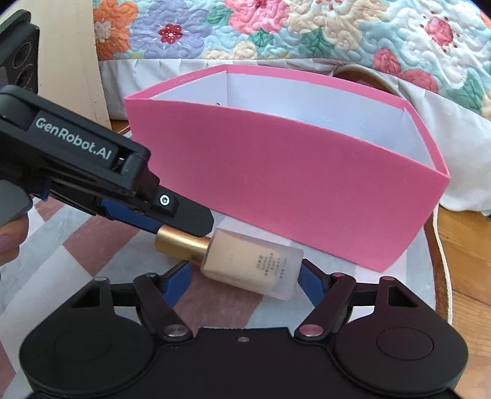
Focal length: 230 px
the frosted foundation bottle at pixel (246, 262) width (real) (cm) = 3.0
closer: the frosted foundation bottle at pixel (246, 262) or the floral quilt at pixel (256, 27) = frosted foundation bottle
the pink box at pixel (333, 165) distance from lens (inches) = 5.4
